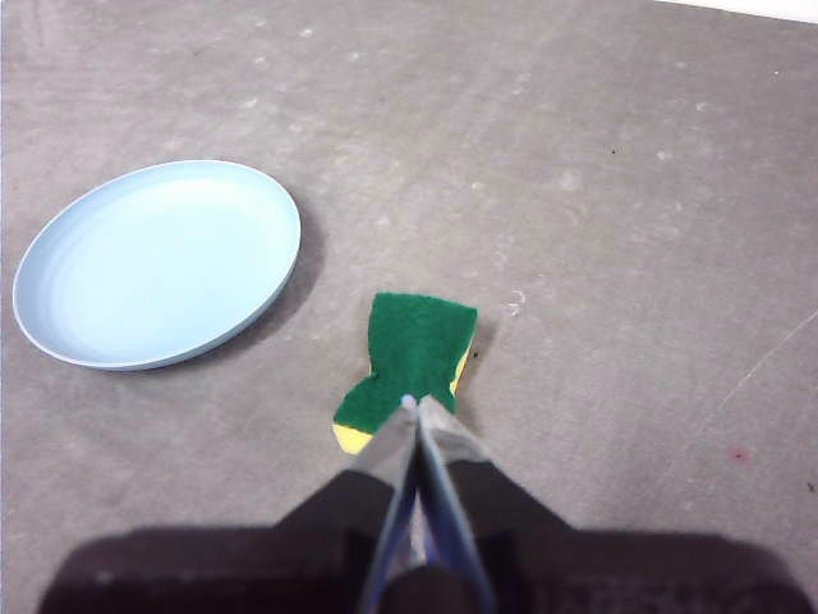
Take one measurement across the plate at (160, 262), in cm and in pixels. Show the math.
Real size ≈ 20.1 cm
Edge pixels: (15, 314), (300, 219)
Size in pixels = √((300 − 15)² + (314 − 219)²) = 300 px
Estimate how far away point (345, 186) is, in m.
0.491
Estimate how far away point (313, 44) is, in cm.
64.3
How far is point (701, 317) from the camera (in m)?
0.383
